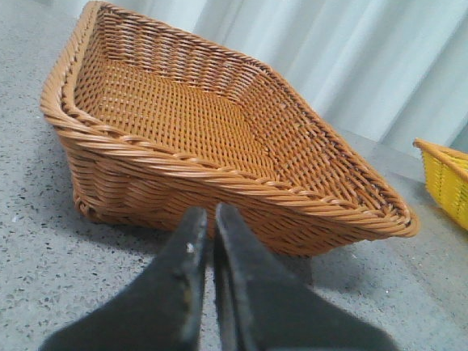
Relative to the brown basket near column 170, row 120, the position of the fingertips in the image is lower.
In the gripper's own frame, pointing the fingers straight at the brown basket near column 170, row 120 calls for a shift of 32 millimetres left and 38 millimetres down.
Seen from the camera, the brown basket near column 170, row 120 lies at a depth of 363 millimetres.
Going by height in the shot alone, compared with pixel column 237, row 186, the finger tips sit lower.
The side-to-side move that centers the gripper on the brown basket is 32 millimetres left.
